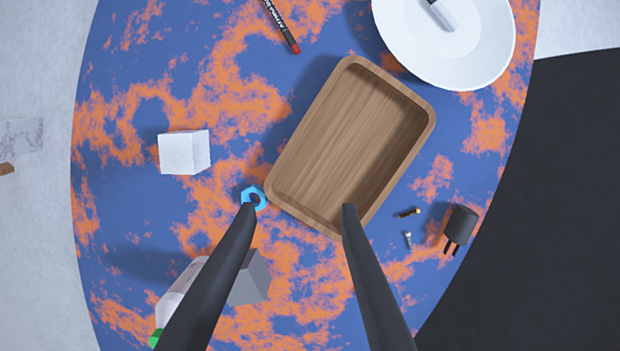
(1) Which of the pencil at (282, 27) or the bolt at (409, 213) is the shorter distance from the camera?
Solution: pencil
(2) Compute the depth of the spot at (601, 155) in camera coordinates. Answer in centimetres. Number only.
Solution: 31.3
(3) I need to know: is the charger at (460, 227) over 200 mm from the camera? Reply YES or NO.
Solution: YES
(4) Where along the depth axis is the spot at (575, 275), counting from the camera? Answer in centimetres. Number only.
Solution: 31.3
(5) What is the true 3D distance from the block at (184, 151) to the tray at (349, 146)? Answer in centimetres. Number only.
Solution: 16.2
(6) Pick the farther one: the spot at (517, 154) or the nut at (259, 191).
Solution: spot at (517, 154)
